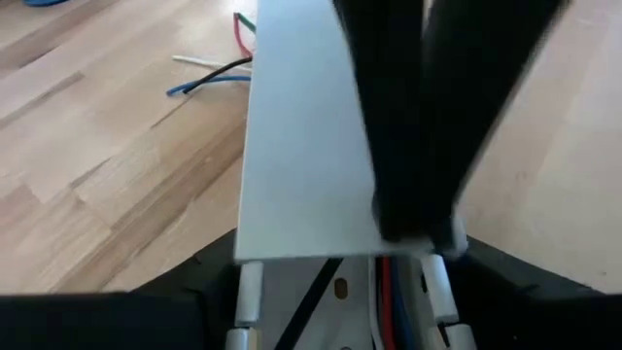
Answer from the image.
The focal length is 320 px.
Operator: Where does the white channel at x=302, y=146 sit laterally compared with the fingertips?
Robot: 1.3cm left
